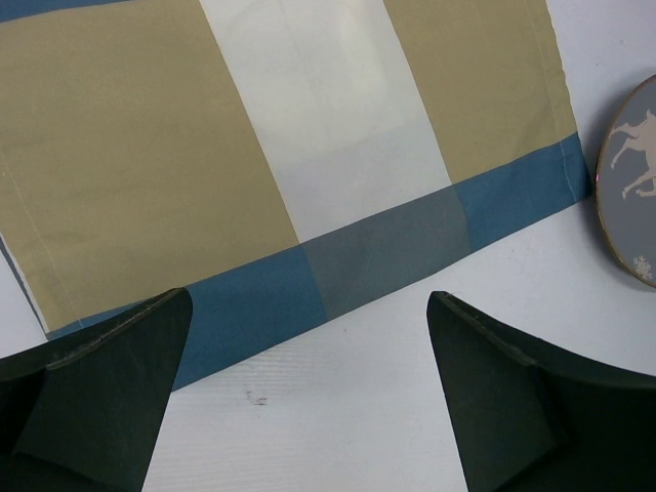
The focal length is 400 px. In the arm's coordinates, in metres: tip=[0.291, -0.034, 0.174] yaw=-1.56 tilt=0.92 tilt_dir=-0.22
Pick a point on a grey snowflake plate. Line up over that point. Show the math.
Grey snowflake plate: pixel (627, 158)
Where the gripper would land: (257, 275)
Error right in the picture ≈ 0.355 m
Error up in the picture ≈ 0.108 m
Picture right, in the arm's axes = (cos(yaw), sin(yaw)) = (cos(-1.56), sin(-1.56)) = (0.011, -1.000)
Picture up, in the arm's axes = (-sin(yaw), cos(yaw)) = (1.000, 0.011)
Move = error right · picture right + error up · picture up = 0.355 · (0.011, -1.000) + 0.108 · (1.000, 0.011) = (0.112, -0.354) m
Target = tip + move = (0.291, -0.034) + (0.112, -0.354) = (0.403, -0.388) m
Length of the move = √(0.112² + (-0.354)²) = 0.371 m
Lined up before the move (within 0.02 m)? 0.371 ≥ 0.02, so no
